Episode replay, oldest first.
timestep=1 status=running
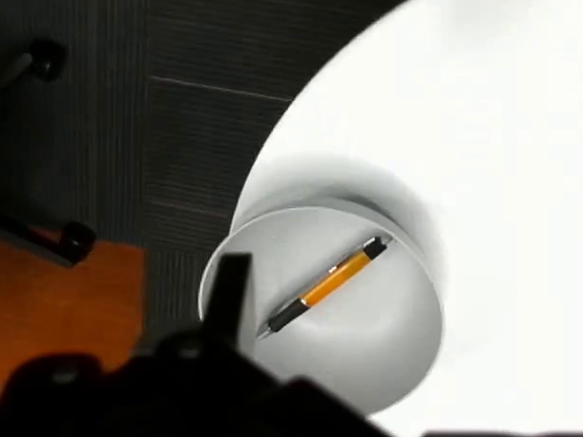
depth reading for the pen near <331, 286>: 20.5 inches
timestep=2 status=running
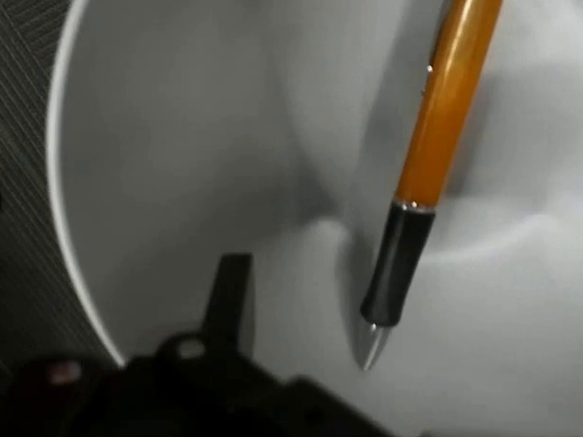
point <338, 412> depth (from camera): 3.6 inches
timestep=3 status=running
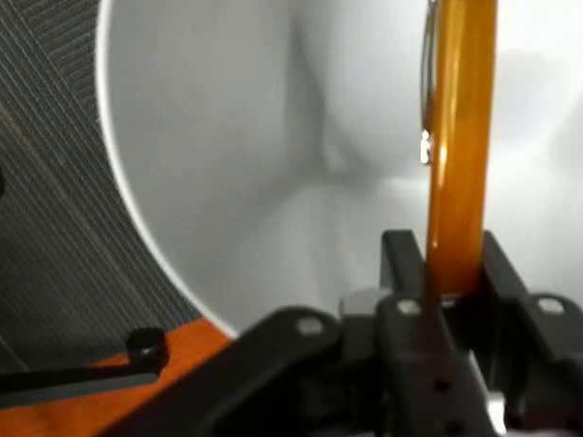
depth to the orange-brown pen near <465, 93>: 5.4 inches
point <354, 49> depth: 8.1 inches
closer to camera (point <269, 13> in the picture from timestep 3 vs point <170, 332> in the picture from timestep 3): point <269, 13> in the picture from timestep 3
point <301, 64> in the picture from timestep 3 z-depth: 8.0 inches
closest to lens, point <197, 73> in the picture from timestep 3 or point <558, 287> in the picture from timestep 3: point <197, 73> in the picture from timestep 3
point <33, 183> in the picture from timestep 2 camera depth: 40.3 inches
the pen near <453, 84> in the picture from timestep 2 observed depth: 6.6 inches
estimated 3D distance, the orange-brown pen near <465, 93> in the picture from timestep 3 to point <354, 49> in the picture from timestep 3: 2.9 inches
